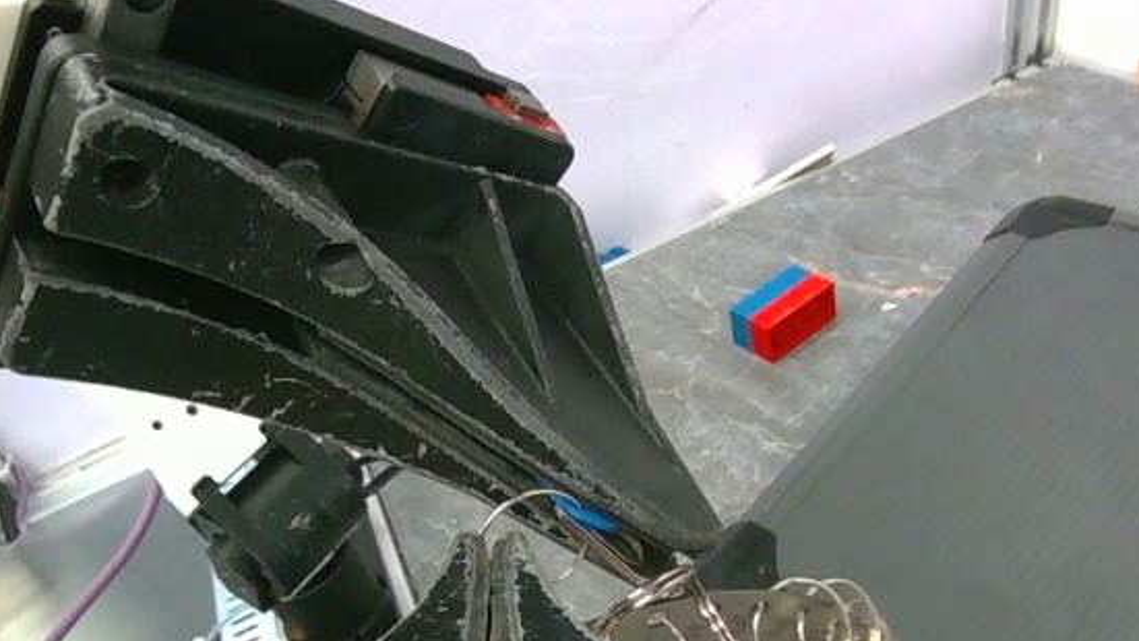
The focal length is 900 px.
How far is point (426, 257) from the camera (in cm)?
16.8
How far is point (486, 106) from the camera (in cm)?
16.7
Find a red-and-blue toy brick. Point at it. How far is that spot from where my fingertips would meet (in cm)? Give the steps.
Where the fingertips would meet: at (492, 550), depth ≈ 15.0 cm
Red-and-blue toy brick: at (782, 311), depth ≈ 60.9 cm
Forward = object depth − fingertip depth = 60.9 − 15.0 = 45.9 cm
Right of the fingertips ≈ 19.3 cm
Down from the fingertips ≈ -11.1 cm
Straight-line distance = √(forward² + right² + down²) = √(45.9² + 19.3² + (-11.1)²) = 51.0 cm
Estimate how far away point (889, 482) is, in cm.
39.2
